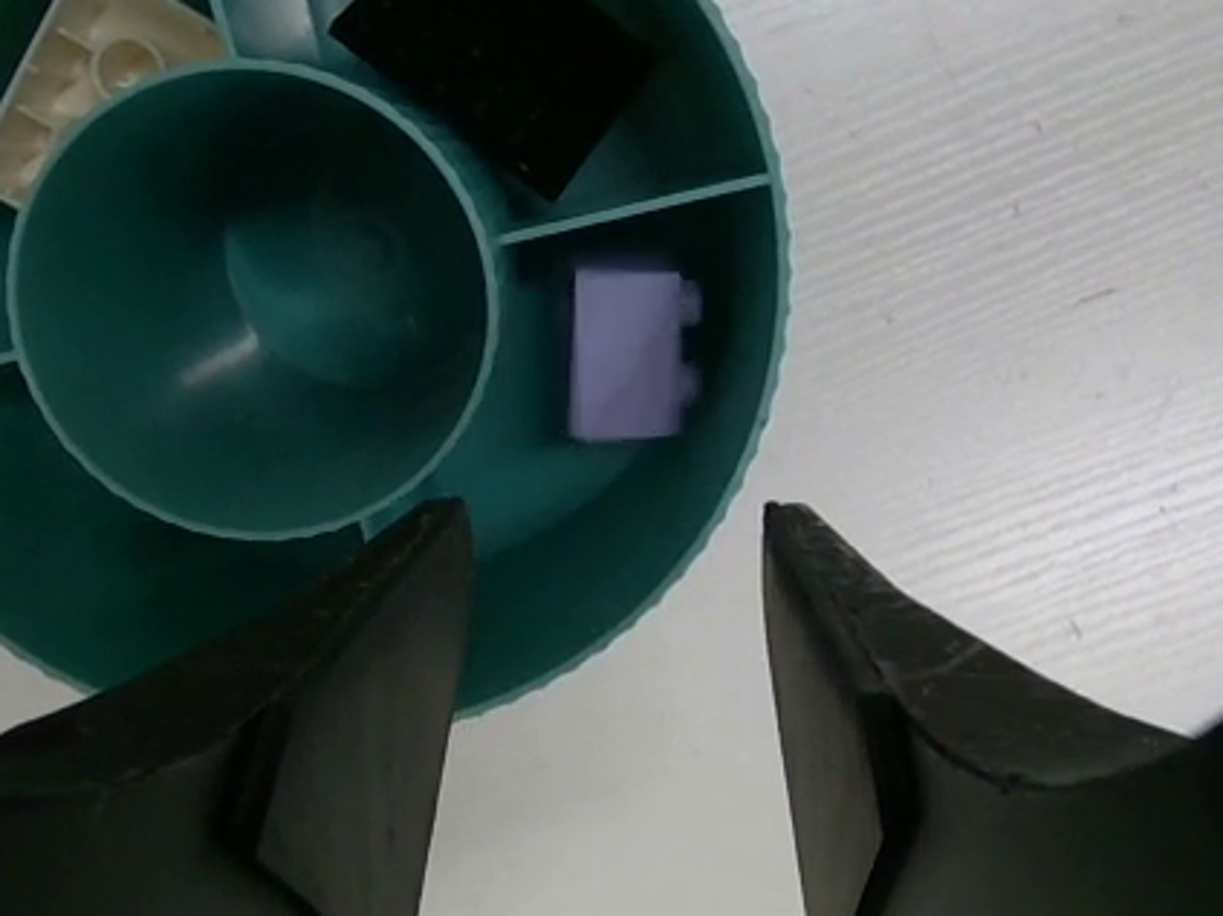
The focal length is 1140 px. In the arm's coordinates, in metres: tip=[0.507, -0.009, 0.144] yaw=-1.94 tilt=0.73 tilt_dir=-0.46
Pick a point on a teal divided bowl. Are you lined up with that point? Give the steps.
Teal divided bowl: pixel (261, 325)
Where the gripper would land if lowered straight down: (595, 436)
Offset right in the image ≈ -0.068 m
Offset up in the image ≈ 0.019 m
Image right, in the arm's axes = (cos(yaw), sin(yaw)) = (cos(-1.94), sin(-1.94)) = (-0.361, -0.933)
Image up, in the arm's axes = (-sin(yaw), cos(yaw)) = (0.933, -0.361)
Move = offset right × image right + offset up × image up = -0.068 × (-0.361, -0.933) + 0.019 × (0.933, -0.361) = (0.042, 0.057) m
New position = tip + move = (0.507, -0.009) + (0.042, 0.057) = (0.549, 0.048) m
Distance to move = √(0.042² + 0.057²) = 0.071 m
Lined up (within 0.02 m)? 0.071 ≥ 0.02, so no
